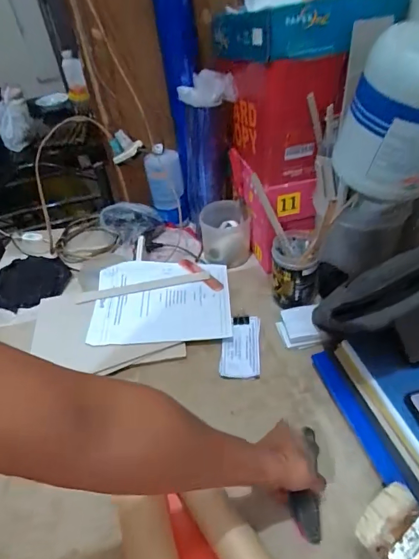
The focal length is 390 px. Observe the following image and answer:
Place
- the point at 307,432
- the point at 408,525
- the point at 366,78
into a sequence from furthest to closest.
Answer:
the point at 307,432, the point at 366,78, the point at 408,525

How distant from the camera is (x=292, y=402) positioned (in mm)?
652

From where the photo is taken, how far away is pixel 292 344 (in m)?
0.719

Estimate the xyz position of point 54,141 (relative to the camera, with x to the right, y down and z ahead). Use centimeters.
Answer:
(-63.2, -56.2, 159.2)

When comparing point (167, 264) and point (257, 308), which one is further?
point (167, 264)

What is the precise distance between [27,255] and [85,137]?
718mm

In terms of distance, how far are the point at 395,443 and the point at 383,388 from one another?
80 mm

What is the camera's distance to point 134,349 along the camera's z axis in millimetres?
738

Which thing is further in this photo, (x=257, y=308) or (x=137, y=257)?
(x=137, y=257)

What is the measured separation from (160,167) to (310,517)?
0.741 m

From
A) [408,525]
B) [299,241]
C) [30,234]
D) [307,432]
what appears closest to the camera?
[408,525]

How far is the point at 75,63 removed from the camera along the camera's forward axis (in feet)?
5.382

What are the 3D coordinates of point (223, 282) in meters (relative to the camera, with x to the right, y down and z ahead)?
(0.030, 0.007, 0.856)

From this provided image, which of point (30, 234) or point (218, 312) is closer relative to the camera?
point (218, 312)

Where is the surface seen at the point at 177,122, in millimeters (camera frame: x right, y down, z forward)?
(-70, -344, 858)

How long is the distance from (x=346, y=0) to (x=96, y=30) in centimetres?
50.3

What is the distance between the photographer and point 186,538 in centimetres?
51.2

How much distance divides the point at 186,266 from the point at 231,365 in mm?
265

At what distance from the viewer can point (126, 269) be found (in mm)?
870

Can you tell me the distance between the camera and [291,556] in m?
0.498

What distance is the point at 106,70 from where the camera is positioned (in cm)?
77.0

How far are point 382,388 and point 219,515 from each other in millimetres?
306

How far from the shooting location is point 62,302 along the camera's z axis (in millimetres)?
840
